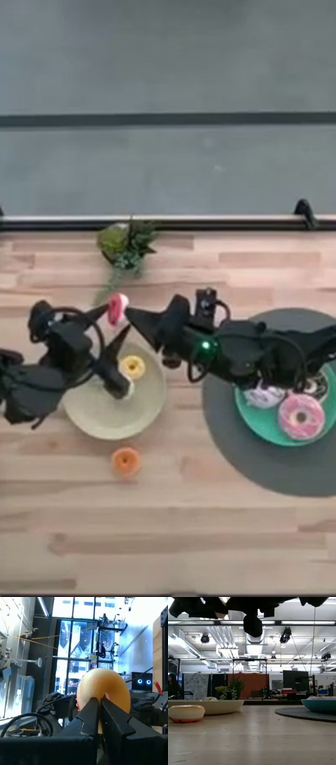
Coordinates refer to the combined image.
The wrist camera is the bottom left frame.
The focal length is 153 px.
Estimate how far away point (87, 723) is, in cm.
6.9
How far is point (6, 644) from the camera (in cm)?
340.5
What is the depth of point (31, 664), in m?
4.415
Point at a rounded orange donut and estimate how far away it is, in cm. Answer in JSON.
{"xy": [103, 692], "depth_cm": 11.0}
